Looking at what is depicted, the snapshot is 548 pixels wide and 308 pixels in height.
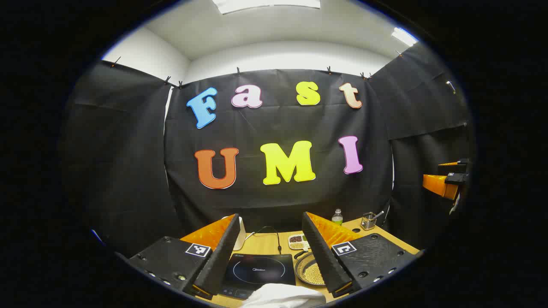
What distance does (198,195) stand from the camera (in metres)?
0.77

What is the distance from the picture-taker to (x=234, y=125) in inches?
32.54

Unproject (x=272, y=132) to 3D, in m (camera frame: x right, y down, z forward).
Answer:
(-0.002, -0.170, 0.836)

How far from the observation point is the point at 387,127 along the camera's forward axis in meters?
0.83

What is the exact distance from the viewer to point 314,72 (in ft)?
2.85

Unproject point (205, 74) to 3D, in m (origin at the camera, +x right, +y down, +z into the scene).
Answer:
(-0.634, -0.868, 0.942)

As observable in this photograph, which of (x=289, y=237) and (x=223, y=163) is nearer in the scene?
(x=289, y=237)

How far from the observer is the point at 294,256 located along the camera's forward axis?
1.520 feet

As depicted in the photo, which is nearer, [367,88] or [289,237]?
[289,237]

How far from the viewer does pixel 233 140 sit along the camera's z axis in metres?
0.82

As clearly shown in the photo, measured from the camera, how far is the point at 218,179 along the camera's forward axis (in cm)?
79.2

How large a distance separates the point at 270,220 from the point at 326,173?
49.0 cm

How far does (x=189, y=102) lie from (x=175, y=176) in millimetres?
623

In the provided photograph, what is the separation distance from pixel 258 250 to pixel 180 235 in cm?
60.8

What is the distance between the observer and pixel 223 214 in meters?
0.77

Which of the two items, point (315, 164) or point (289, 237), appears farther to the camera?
point (315, 164)

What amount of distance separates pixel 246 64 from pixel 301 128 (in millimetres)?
843

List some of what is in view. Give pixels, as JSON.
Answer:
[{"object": "induction cooktop", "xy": [258, 269]}]
